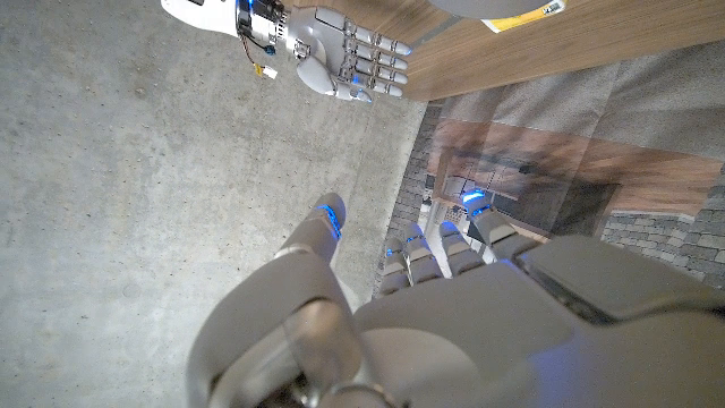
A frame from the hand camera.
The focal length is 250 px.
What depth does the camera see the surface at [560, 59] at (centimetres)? 48.0
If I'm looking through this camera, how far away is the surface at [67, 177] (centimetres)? 68.1
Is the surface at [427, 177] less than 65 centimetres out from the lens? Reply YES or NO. NO
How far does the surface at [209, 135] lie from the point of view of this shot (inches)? 30.1
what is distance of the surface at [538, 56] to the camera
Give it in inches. 19.2
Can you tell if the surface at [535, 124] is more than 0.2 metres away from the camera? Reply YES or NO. YES
